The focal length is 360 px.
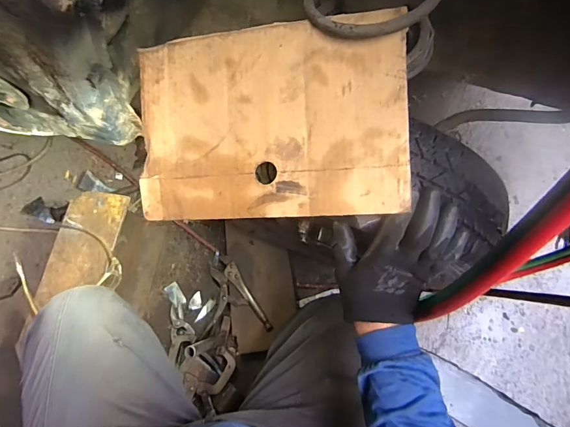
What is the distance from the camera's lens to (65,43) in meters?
0.370

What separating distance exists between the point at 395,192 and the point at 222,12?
49.9 cm

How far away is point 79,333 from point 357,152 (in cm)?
47.1

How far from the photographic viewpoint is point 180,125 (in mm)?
410

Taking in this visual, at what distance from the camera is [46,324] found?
53.9 centimetres

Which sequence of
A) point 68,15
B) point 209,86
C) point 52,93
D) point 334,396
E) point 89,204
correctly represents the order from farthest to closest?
point 89,204
point 334,396
point 52,93
point 209,86
point 68,15

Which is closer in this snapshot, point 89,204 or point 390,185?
point 390,185

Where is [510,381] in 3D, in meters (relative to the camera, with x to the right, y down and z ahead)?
(0.553, 0.411, 0.897)

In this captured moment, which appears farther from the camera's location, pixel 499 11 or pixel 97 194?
pixel 97 194

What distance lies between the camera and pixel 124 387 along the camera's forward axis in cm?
53.0

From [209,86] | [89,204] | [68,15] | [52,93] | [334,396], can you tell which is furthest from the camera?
[89,204]

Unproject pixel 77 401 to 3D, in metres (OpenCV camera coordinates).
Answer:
(-0.280, 0.253, 0.494)

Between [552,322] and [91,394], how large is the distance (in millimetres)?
1058

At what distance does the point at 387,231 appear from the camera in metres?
0.405

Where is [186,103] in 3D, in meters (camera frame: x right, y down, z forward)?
(-0.111, -0.123, 0.409)

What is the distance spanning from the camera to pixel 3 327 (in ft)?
3.116

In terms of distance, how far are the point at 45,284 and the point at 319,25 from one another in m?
0.706

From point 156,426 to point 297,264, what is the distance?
0.544 metres

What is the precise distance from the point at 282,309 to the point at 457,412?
0.479 meters

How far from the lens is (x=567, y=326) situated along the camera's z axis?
94.6 centimetres

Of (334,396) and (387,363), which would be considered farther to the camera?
(334,396)

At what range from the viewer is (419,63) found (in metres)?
0.386

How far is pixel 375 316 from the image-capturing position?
436 mm
